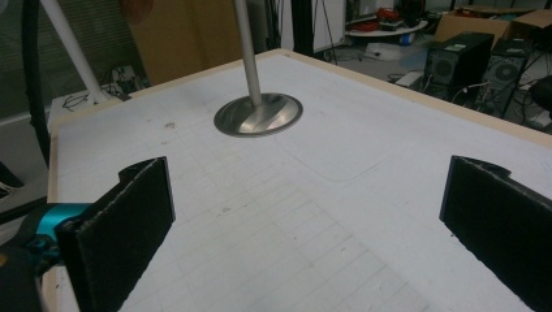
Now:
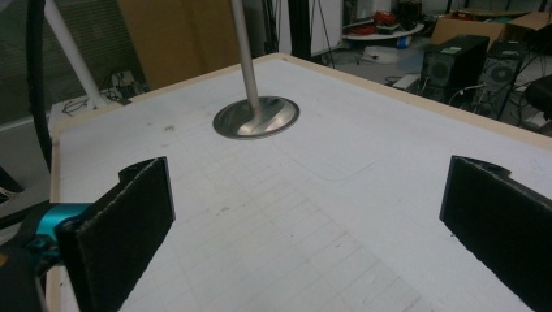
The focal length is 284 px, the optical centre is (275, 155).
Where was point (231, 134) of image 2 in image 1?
[232, 132]
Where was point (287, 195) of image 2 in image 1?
[290, 196]
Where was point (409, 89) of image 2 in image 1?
[412, 86]
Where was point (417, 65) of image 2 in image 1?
[420, 62]
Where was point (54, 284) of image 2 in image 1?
[49, 286]
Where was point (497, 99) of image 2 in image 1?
[501, 97]
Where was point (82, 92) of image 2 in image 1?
[82, 87]
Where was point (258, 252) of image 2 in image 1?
[260, 255]
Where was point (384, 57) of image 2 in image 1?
[387, 54]
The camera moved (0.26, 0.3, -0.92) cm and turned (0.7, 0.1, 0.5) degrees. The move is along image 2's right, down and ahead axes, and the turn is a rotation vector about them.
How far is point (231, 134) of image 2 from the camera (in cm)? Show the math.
Match in image 1: (232, 132)
Lens distortion: small
Without the rotation = (232, 132) rotated by (-0.7, -0.1, -0.5) degrees = (231, 136)
Disparity in y = 136 - 134 = 2 px, too small to triangulate
Depth ≈ 43.9 cm
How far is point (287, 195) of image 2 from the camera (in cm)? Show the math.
Match in image 1: (290, 196)
Lens distortion: small
Without the rotation = (290, 196) rotated by (-0.7, -0.1, -0.5) degrees = (290, 199)
Disparity in y = 199 - 195 = 4 px, too small to triangulate
Depth ≈ 31.7 cm
